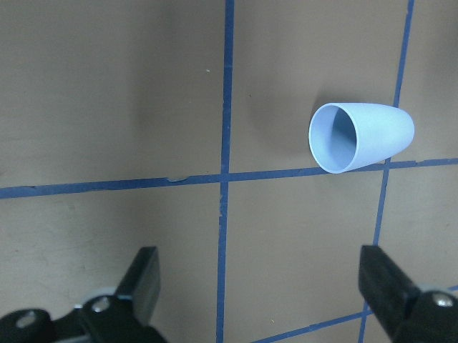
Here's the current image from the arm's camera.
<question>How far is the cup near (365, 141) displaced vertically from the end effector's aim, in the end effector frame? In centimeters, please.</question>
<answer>Up: 2.9 cm</answer>
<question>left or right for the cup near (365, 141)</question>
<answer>Right</answer>
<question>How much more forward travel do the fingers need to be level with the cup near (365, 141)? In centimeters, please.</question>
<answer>20.5 cm</answer>
